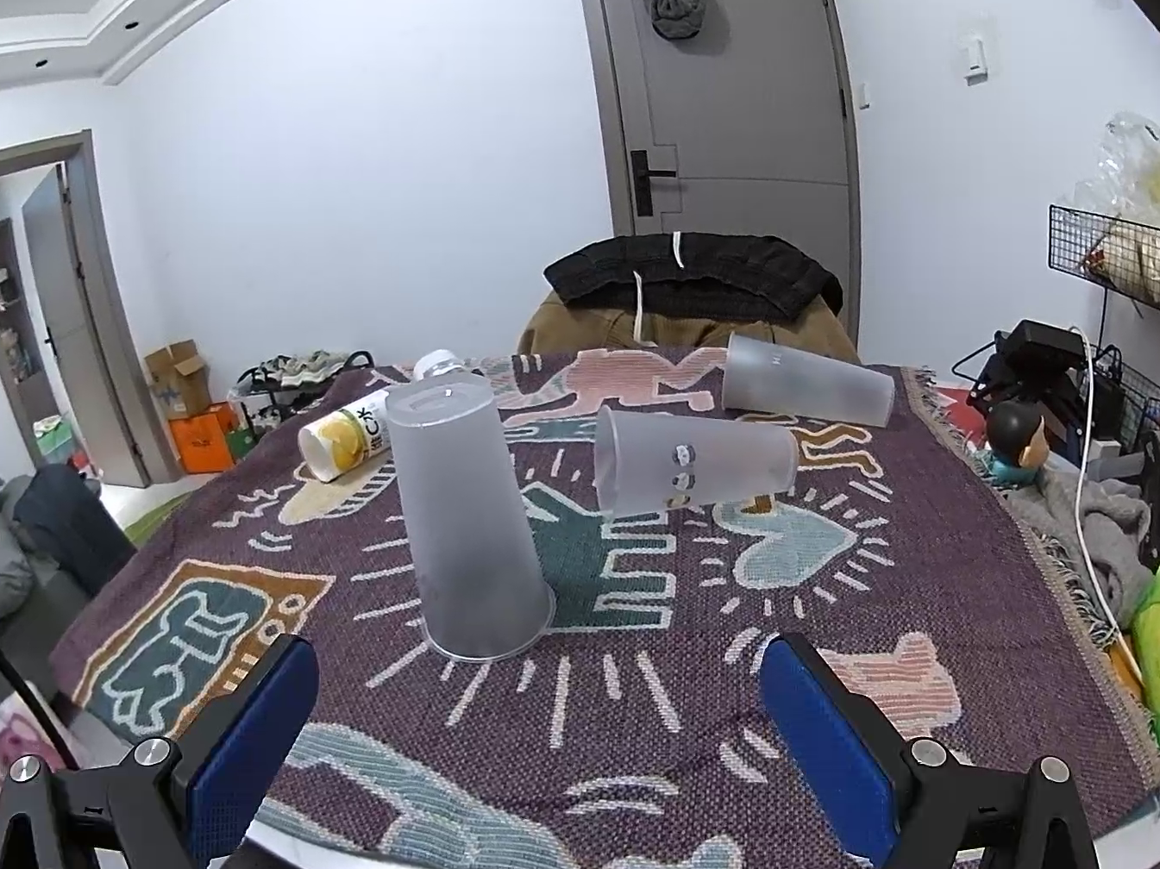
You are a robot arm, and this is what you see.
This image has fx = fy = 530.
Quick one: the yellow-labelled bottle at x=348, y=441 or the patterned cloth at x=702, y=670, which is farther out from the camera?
The yellow-labelled bottle
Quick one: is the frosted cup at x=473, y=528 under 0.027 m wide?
No
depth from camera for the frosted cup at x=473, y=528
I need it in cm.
27.4 cm
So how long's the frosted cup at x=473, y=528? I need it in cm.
16.7 cm
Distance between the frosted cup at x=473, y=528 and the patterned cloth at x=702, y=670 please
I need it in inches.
5.8 in
